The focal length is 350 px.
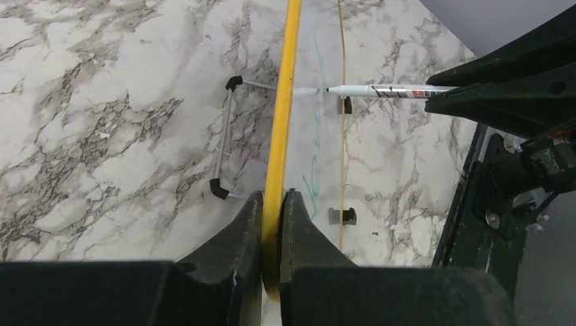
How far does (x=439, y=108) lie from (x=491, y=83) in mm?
37

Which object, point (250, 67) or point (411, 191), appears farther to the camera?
point (411, 191)

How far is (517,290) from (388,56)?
1.368 feet

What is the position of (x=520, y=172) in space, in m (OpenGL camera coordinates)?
(0.363, -0.015, -0.538)

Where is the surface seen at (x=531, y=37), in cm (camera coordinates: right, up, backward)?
(15.0, 7.7, -21.0)

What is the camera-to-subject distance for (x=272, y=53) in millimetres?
483

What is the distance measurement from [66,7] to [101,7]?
1.36 inches

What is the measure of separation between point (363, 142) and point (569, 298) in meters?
0.435

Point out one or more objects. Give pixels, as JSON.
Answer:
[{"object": "thin wire stand", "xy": [225, 139]}]

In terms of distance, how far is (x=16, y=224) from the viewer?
0.947 feet

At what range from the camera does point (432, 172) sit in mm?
535

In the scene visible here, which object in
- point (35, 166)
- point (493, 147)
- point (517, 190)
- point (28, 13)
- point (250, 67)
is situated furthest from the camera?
point (493, 147)

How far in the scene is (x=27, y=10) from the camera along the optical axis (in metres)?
0.357

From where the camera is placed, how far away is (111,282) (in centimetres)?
3.5

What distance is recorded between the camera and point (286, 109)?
0.147 meters

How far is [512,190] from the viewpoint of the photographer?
557mm

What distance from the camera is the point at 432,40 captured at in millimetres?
678

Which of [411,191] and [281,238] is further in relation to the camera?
[411,191]
